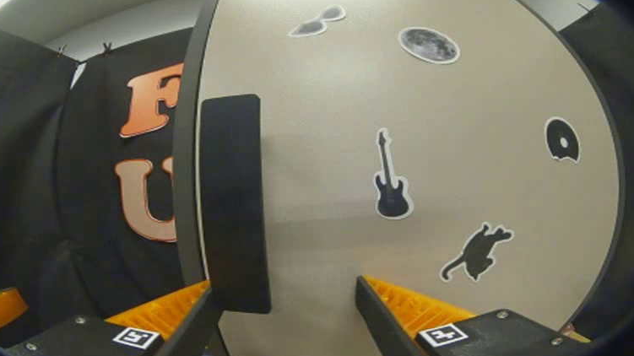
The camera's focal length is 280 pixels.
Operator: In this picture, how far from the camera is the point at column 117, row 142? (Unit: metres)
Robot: 0.701 metres
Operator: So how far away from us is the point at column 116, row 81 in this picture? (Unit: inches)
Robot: 28.6 inches
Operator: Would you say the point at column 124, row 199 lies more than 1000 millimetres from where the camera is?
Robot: no
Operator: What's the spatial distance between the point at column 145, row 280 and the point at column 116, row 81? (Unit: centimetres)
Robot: 81.9 centimetres
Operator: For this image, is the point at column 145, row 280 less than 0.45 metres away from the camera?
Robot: no
